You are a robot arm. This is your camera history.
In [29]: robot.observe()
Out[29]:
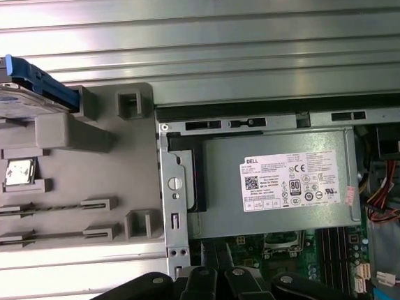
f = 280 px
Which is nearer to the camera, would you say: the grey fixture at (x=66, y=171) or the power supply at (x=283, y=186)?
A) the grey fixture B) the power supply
B) the power supply
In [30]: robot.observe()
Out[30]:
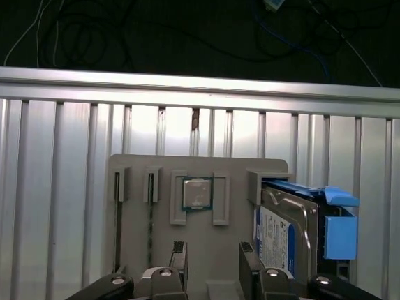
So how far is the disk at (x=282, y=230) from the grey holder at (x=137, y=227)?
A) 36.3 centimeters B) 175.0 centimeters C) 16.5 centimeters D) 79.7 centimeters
C) 16.5 centimeters
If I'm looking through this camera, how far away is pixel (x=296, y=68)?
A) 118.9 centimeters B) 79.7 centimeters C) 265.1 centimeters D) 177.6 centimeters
A) 118.9 centimeters
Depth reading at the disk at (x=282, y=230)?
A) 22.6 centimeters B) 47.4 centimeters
A) 22.6 centimeters
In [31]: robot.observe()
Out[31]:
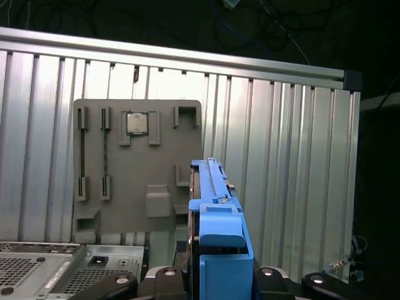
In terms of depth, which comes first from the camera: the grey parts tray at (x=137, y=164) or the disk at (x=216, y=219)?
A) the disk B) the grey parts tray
A) the disk
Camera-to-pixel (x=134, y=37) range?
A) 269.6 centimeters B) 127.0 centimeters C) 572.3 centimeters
B) 127.0 centimeters
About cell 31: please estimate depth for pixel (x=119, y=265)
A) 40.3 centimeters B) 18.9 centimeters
A) 40.3 centimeters
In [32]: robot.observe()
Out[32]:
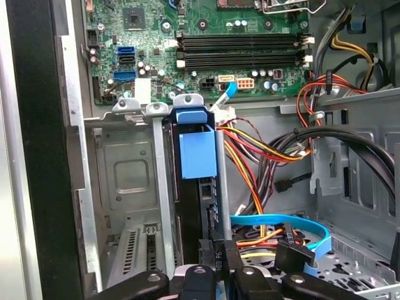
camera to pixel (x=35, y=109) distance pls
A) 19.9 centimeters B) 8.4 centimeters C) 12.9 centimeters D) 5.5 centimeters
C) 12.9 centimeters
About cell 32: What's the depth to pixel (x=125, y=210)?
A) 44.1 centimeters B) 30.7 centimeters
B) 30.7 centimeters
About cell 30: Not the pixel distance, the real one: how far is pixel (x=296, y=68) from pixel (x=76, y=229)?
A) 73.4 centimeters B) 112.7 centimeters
B) 112.7 centimeters
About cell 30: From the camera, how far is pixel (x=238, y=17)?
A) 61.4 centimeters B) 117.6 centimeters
B) 117.6 centimeters
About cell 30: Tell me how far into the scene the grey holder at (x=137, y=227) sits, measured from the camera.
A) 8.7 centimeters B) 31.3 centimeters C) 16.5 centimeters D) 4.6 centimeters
B) 31.3 centimeters
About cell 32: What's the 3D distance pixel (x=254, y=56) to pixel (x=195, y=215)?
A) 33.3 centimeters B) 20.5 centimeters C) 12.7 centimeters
B) 20.5 centimeters
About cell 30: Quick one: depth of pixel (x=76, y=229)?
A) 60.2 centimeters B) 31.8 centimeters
B) 31.8 centimeters
